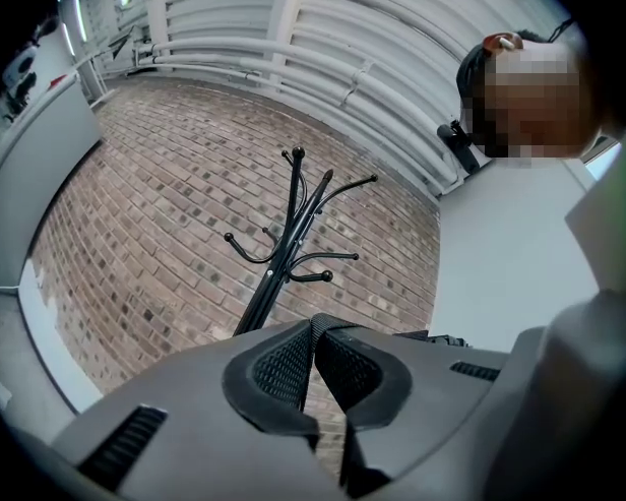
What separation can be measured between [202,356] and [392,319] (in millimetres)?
846

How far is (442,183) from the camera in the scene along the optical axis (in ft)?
3.101

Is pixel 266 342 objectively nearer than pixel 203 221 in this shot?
Yes

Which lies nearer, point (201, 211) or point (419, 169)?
point (201, 211)

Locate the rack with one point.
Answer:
(290, 227)

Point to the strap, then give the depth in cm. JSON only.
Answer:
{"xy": [314, 343], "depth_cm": 9.6}

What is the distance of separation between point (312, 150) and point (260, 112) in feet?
1.701

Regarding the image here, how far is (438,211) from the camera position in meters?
1.127

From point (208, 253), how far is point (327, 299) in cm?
51.4

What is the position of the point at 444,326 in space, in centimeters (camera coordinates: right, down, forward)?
(76.7, 44.9, 68.7)

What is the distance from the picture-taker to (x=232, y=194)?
0.618 m

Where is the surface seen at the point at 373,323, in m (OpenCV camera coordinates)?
(0.284, 0.345, 0.659)

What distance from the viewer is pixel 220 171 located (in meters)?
0.627

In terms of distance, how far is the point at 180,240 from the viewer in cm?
50.4

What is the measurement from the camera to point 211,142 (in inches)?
25.65

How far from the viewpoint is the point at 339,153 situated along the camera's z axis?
90.9 cm

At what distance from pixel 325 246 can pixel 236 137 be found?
0.807m

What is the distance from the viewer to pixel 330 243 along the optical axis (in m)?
0.701

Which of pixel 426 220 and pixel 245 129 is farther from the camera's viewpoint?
pixel 426 220
